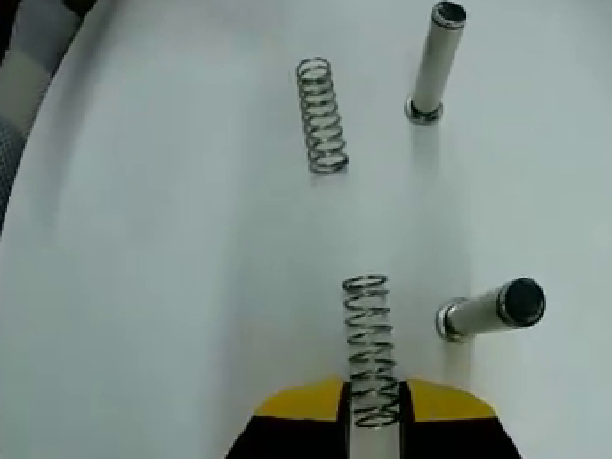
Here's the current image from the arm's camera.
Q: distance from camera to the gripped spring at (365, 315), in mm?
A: 129
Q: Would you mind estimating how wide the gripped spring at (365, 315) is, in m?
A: 0.015
